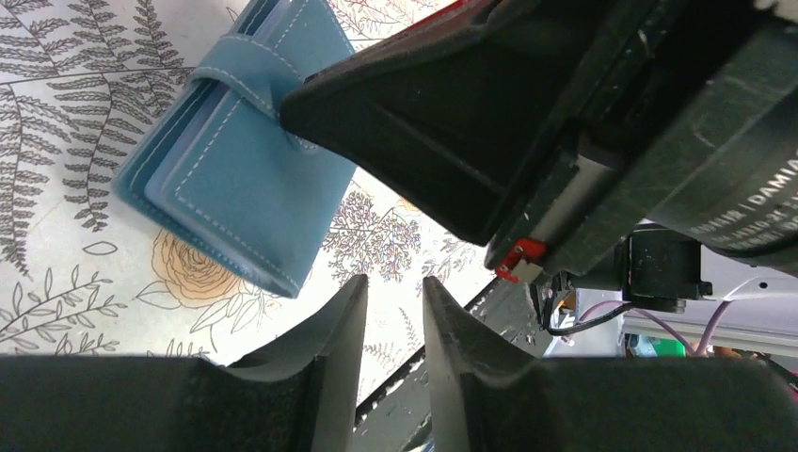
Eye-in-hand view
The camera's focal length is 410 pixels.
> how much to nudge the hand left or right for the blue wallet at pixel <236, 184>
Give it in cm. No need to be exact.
Something like 5 cm to the left.
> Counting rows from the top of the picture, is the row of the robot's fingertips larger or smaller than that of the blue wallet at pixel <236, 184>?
The row number is larger for the robot's fingertips.
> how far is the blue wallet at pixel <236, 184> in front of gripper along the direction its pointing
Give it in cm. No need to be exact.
Close to 1 cm.
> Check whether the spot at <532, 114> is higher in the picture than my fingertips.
Yes.
